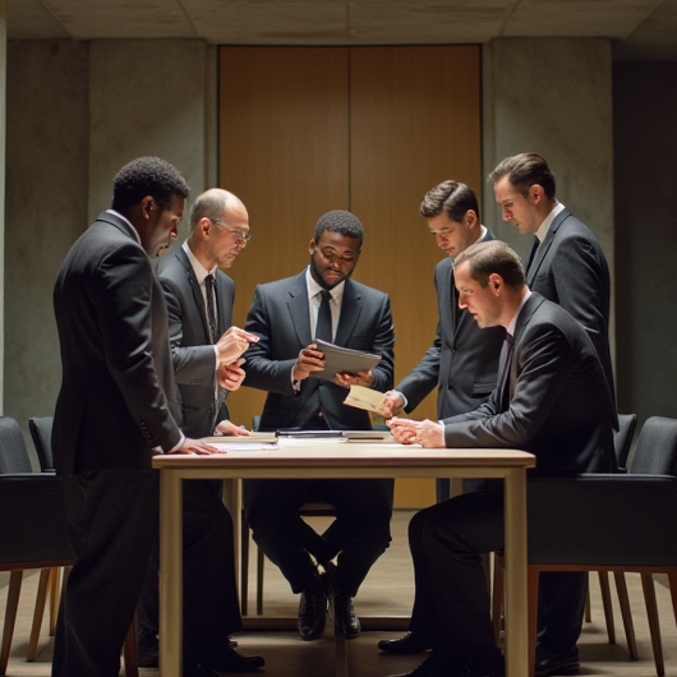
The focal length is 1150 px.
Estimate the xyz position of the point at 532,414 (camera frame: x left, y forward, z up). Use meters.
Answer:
(-0.58, 3.42, -0.23)

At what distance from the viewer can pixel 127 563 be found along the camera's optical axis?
325cm

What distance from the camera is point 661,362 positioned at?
9.99 m

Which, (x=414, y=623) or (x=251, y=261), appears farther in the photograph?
(x=251, y=261)

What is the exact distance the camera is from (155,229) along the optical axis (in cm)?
347

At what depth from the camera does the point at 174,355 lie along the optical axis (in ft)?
13.3

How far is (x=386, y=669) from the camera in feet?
12.8

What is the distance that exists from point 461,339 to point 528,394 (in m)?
1.05

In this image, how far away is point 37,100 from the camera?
9314 millimetres

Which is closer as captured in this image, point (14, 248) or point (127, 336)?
point (127, 336)

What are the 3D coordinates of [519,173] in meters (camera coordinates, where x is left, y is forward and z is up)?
(-0.66, 4.23, 0.60)

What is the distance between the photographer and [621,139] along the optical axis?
10.1 m

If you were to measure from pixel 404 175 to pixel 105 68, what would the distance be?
2.41 m

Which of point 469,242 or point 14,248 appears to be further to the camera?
point 14,248

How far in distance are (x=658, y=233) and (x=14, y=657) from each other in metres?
7.41

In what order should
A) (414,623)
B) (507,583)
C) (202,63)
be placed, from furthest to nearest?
1. (202,63)
2. (414,623)
3. (507,583)

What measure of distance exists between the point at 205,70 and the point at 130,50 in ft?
1.87

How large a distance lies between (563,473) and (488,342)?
94 cm

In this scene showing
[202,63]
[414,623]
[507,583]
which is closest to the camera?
[507,583]

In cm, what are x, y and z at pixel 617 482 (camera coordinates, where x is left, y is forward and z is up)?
(-83, 342, -43)

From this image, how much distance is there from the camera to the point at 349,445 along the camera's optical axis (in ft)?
11.9

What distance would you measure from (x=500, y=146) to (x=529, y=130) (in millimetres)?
245

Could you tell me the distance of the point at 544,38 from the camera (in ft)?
28.5
